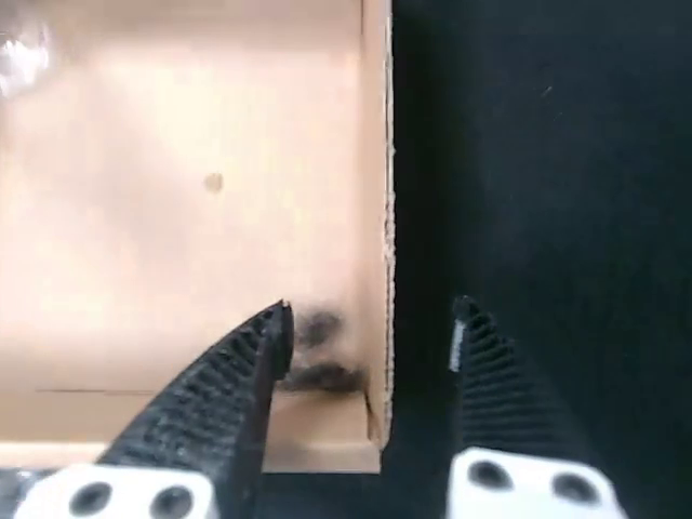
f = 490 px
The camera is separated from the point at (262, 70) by 17.1 centimeters.
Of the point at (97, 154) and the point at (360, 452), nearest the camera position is the point at (360, 452).
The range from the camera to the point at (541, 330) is 15.8 centimeters.
